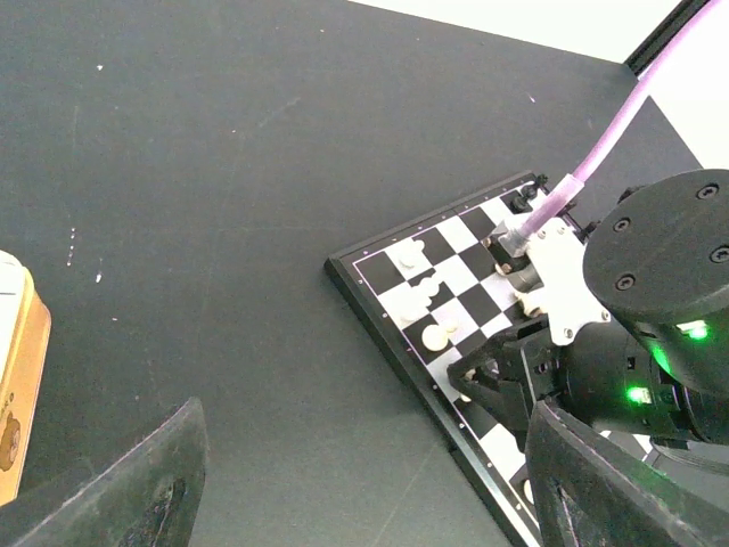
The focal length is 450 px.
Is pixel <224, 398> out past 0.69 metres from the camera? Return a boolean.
false
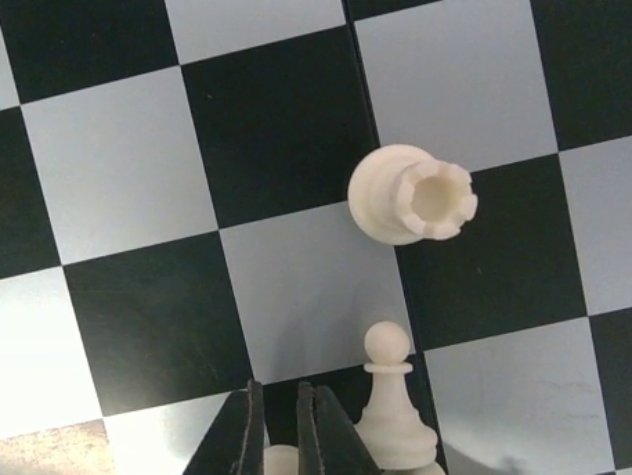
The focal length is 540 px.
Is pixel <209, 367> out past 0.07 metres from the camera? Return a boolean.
true
